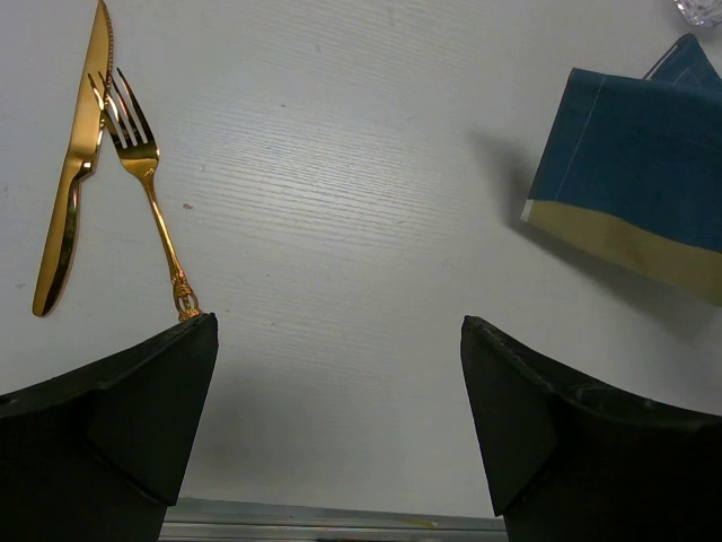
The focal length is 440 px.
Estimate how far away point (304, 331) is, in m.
0.33
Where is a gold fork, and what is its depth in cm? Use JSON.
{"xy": [139, 153], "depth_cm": 30.5}
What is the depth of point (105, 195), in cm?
30.2
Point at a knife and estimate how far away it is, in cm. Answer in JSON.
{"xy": [81, 157], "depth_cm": 29.7}
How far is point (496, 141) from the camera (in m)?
0.36
